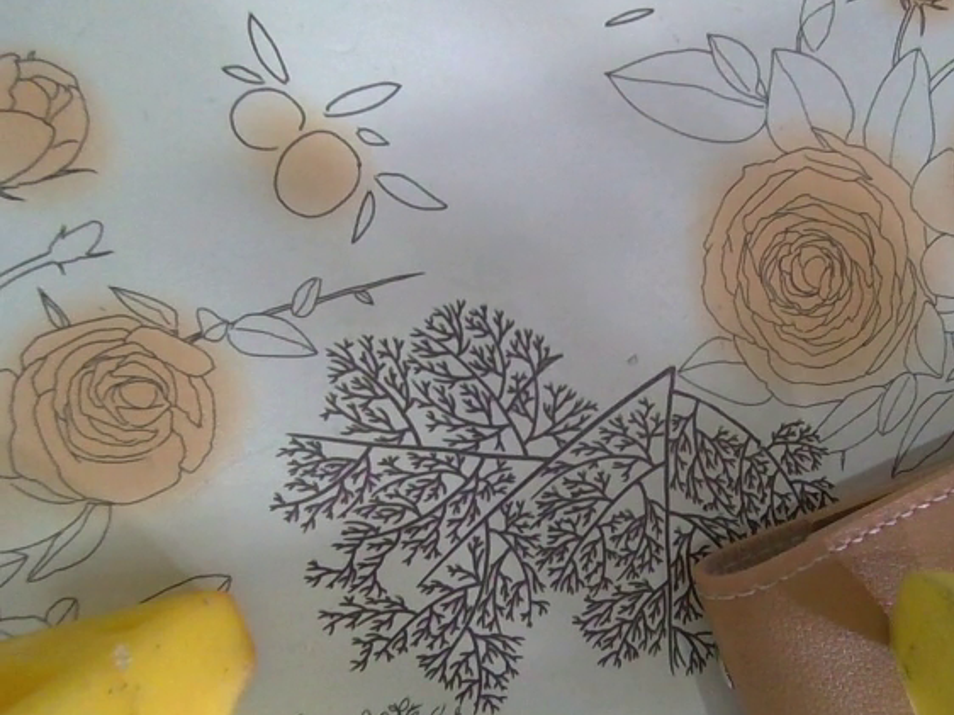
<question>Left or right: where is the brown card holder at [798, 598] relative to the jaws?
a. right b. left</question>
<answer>a</answer>
